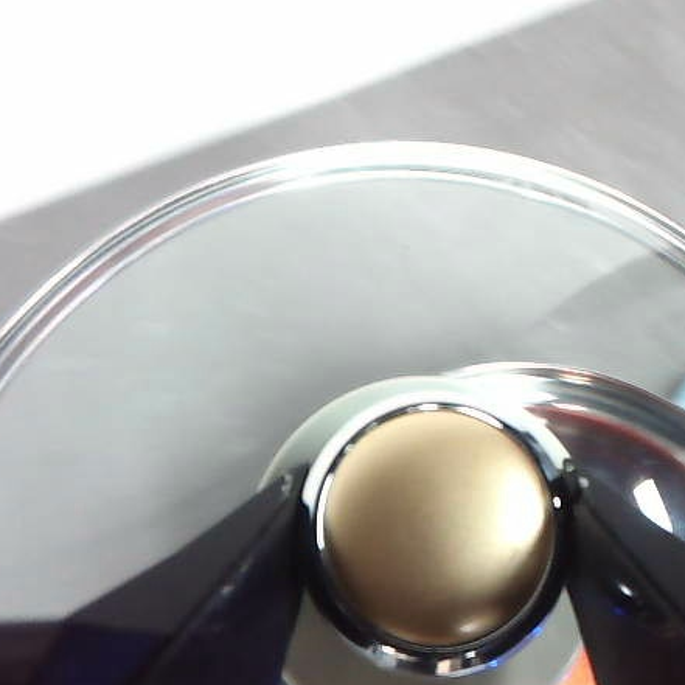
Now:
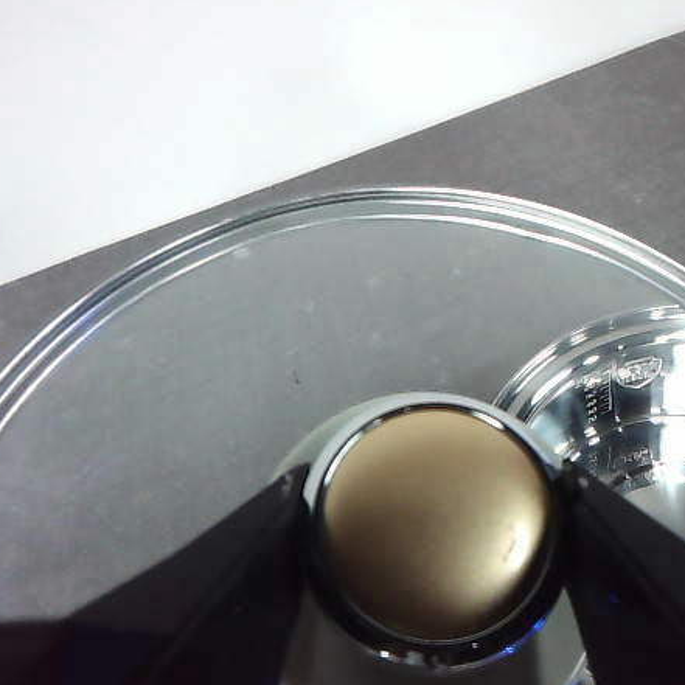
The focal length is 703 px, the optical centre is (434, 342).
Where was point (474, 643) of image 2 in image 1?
moved
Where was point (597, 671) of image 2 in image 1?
on the gripper
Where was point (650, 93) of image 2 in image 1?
[456, 106]
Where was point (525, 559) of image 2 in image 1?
moved
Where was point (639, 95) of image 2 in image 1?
[445, 107]
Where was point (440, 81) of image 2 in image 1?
[224, 88]
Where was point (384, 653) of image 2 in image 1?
moved
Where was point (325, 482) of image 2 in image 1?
moved
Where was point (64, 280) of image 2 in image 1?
out of view
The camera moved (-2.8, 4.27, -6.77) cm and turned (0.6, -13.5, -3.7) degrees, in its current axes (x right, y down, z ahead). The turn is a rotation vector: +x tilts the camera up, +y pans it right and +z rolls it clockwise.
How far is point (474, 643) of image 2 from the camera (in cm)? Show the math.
Same point in image 1: it moved, so can't triangulate
Depth: about 10.2 cm
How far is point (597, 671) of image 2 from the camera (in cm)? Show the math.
Same point in image 1: it moves with the camera, so can't triangulate
Depth: about 10.3 cm
